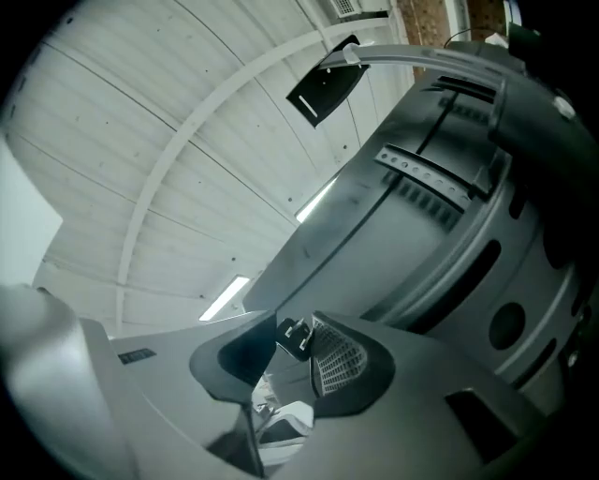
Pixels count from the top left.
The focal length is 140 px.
The depth of the spot at (x=309, y=159) exceeds that of the plug located at (x=293, y=337) by 1.420 metres.
The depth of the spot at (x=169, y=304) exceeds that of the spot at (x=370, y=274) by 1.545 metres.
The depth of the spot at (x=182, y=262) exceeds that of the spot at (x=196, y=344) by 1.480 metres.
The depth of the spot at (x=194, y=305) exceeds that of the spot at (x=327, y=322) by 1.971 metres.
The Euclidean distance from the plug located at (x=293, y=337) to the spot at (x=370, y=274) measures 0.129 metres.
From the spot at (x=309, y=159) to the spot at (x=327, y=322) it is 1.766 metres.
The spot at (x=169, y=304) lies at a distance from the spot at (x=196, y=344) of about 2.774 metres.
